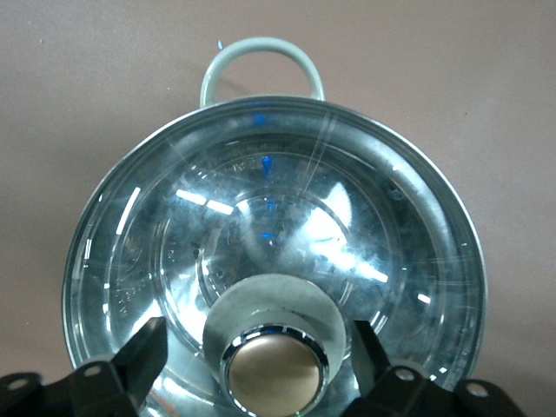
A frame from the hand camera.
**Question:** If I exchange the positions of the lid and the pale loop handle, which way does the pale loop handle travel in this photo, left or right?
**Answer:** right

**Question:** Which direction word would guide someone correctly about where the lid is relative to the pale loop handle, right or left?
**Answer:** right

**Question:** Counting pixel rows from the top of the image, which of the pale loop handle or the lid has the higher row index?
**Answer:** the lid

